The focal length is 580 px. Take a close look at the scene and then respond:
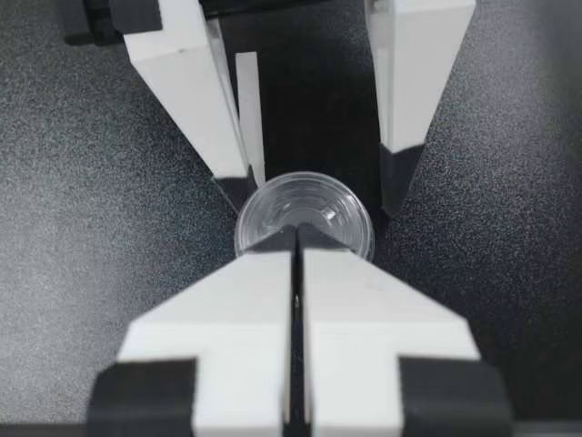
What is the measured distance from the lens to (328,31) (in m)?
0.238

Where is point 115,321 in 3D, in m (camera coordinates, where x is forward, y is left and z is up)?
(0.210, 0.062, -0.034)

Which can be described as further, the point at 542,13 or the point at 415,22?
the point at 542,13

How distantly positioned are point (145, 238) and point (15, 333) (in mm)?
57

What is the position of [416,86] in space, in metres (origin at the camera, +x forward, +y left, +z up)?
(0.152, -0.033, 0.037)

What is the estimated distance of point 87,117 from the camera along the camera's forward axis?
0.233 meters

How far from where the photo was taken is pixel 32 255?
0.218 metres

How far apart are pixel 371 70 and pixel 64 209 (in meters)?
0.132

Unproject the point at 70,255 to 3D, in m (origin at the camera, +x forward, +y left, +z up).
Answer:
(0.217, 0.082, -0.011)

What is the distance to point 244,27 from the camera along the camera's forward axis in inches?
9.45

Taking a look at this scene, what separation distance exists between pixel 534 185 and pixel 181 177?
13.3 centimetres

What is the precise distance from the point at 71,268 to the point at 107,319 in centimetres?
2.4

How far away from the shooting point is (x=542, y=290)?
205 millimetres

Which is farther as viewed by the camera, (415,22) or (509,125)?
(509,125)

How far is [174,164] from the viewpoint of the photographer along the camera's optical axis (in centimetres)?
22.5

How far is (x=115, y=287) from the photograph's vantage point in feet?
0.700

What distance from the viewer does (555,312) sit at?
0.203 metres

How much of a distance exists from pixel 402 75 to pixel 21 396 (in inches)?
6.60

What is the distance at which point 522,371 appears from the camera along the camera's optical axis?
19.8cm

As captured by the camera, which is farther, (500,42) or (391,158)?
(500,42)

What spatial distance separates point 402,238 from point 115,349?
0.365 feet
